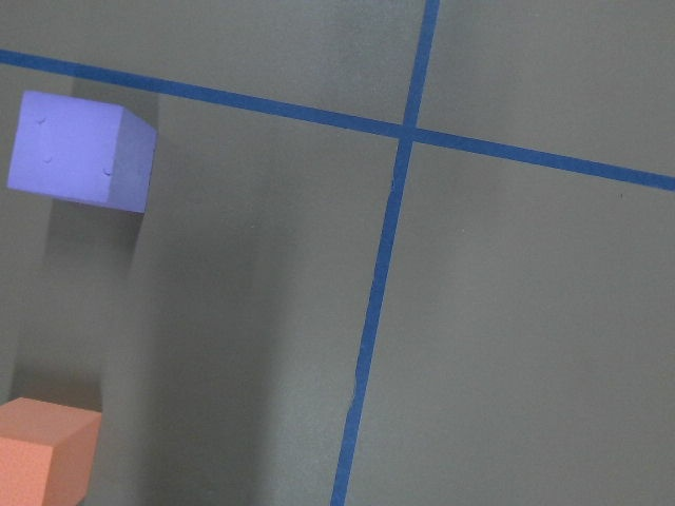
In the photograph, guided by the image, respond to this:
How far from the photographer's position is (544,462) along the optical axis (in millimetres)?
362

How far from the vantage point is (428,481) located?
360mm

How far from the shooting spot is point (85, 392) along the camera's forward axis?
13.89 inches

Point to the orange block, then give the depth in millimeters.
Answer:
(41,452), 289 millimeters

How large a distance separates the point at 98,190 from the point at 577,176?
33.2 centimetres

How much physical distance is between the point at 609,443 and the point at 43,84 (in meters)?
0.49

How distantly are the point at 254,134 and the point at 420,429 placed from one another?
250 millimetres

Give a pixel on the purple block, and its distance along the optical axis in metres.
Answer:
(79,147), 0.293 metres

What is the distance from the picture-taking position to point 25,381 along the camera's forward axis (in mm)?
351

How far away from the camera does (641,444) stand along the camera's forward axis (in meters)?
0.36

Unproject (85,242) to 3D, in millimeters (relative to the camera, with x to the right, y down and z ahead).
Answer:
(-183, -6, 353)

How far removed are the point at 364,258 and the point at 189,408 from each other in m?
0.17

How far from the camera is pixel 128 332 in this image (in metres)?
0.35

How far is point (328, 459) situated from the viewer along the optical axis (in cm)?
35.8

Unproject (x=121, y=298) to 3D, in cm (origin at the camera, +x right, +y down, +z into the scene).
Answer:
(-15.7, 3.5, 35.4)

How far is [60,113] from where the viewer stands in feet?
0.96
